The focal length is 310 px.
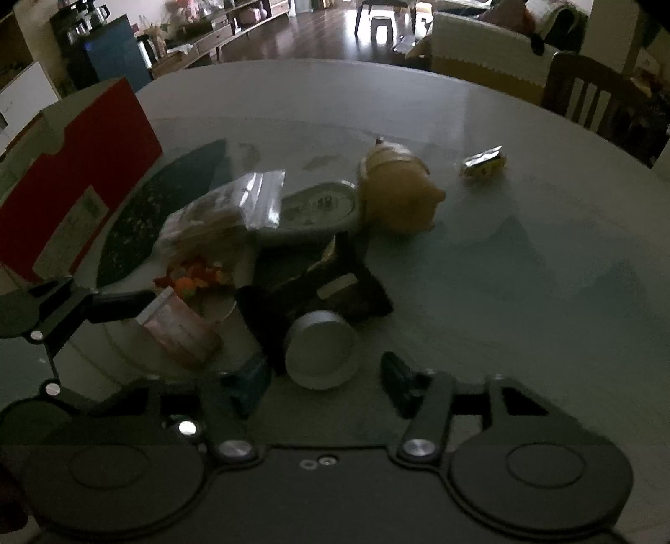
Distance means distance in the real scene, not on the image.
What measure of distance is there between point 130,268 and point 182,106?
10.54 inches

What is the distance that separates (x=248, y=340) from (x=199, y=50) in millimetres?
2765

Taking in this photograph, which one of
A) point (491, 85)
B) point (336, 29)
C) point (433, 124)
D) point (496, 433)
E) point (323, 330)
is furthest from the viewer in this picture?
point (336, 29)

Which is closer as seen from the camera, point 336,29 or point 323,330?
point 323,330

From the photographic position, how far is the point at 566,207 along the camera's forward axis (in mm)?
183

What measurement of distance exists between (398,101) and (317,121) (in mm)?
88

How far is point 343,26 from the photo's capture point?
2.37 meters

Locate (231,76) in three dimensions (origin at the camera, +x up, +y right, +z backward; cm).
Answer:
(30.4, -14.3, -35.9)

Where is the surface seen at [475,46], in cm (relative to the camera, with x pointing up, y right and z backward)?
(115.0, 71.5, -102.0)

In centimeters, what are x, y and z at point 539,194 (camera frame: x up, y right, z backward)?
(7.0, 16.6, -19.2)

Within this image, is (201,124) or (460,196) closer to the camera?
(460,196)

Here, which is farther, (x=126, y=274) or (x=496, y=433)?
(x=126, y=274)

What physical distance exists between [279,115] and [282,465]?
310 millimetres

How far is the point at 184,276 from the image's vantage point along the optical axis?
0.593 feet

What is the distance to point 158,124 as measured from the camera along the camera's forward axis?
12.59 inches

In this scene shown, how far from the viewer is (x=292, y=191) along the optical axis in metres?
0.22

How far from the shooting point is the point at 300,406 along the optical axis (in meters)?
0.14

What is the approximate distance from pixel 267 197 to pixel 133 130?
0.19 meters

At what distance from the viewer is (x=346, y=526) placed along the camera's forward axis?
0.04m

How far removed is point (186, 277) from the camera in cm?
18.1

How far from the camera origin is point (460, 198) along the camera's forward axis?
19.8cm

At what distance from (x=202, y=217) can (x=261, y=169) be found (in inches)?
3.05

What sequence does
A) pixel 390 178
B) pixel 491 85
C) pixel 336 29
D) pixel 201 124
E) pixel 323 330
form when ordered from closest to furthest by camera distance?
pixel 323 330
pixel 390 178
pixel 201 124
pixel 491 85
pixel 336 29
